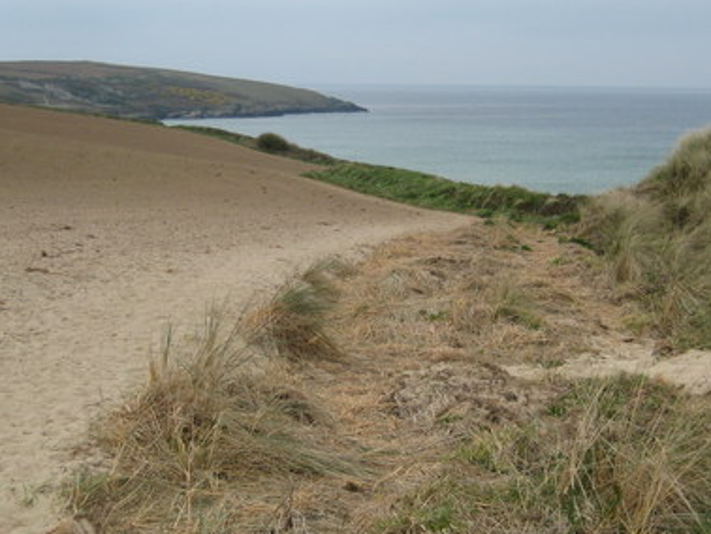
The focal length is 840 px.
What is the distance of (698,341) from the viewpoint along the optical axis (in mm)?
7971

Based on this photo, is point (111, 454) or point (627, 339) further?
point (627, 339)

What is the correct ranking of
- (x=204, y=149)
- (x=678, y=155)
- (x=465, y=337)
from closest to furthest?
(x=465, y=337) → (x=678, y=155) → (x=204, y=149)

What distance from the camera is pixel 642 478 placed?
13.7 ft

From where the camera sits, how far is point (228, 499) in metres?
4.44

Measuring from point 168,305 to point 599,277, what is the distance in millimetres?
5695

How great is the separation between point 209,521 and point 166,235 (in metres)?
10.3

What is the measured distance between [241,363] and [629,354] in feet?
12.6

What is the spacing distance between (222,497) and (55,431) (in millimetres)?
1570

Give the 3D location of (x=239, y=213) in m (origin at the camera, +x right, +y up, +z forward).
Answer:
(-2.42, 1.10, 17.77)

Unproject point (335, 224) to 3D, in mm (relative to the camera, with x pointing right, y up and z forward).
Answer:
(-416, 877, 17897)

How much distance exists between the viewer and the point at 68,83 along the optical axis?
265ft

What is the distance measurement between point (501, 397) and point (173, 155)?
2202 centimetres

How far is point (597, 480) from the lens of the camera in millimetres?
4415

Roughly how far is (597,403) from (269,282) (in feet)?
20.6

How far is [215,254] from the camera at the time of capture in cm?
1277

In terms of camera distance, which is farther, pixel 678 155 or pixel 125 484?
pixel 678 155

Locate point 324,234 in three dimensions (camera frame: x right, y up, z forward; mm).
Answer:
(-593, 616, 16202)

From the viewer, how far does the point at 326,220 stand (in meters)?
18.4

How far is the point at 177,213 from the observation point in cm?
1656

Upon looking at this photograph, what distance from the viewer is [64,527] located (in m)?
4.14

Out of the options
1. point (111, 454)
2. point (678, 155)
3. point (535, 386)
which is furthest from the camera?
point (678, 155)

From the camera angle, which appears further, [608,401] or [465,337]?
[465,337]
